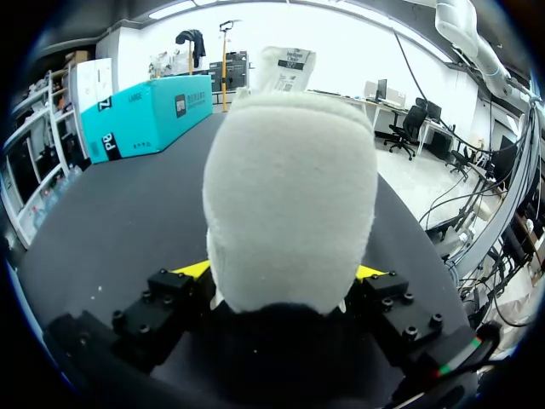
how far away is the point at <330, 83> from the camera in this shot
Give it in cm. -> 251cm
Find which of the point at <390, 93> and the point at <226, 221> lies farther from the camera. -> The point at <390, 93>
What's the depth of the point at <224, 66> in this frame? Give it in cm. -> 183cm
Camera distance of the point at <215, 300>? Give it in cm. -> 9cm
If I'm looking through this camera, how far away is the point at <176, 93>? Give it in cm. -> 32cm
The point at <176, 93> to the point at <390, 93>, how far? Give it in cm. -> 374cm
